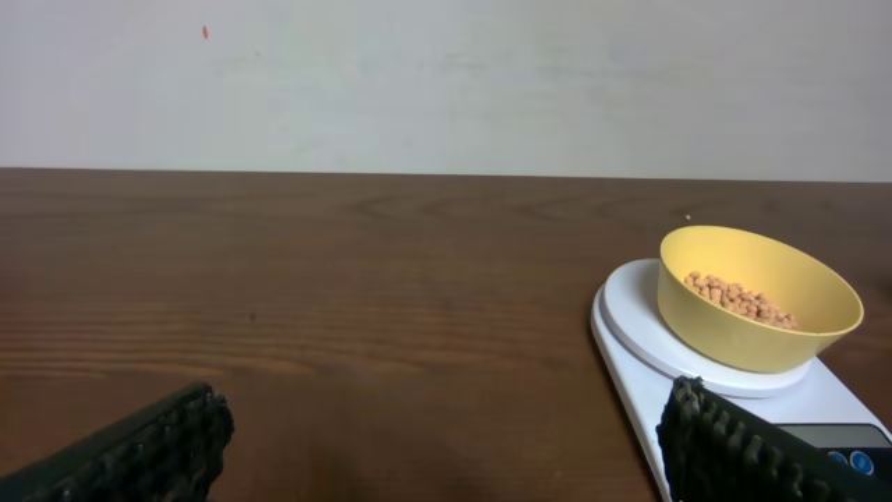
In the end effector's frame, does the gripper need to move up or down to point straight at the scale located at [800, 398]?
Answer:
To aim directly at the scale located at [800, 398], the end effector must shift, in its own frame, down.
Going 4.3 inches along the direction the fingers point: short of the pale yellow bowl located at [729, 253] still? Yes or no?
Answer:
Yes
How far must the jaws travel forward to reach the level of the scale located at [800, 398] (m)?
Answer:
For the fingertips to be even with the scale located at [800, 398], the arm must advance 0.145 metres.
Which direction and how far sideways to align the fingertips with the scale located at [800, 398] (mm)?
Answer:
Relative to the jaws, the side-to-side position of the scale located at [800, 398] is 224 millimetres right.
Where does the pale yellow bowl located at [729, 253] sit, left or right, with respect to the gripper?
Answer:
With the gripper as reference, the pale yellow bowl located at [729, 253] sits to the right.
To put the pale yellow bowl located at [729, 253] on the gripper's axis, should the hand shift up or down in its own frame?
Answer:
In the end effector's frame, pointing straight at the pale yellow bowl located at [729, 253] requires the gripper to move down.
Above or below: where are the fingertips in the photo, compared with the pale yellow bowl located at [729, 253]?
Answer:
The fingertips appear below the pale yellow bowl located at [729, 253] in the photo.
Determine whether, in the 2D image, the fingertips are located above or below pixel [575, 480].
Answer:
The fingertips appear above pixel [575, 480] in the 2D image.
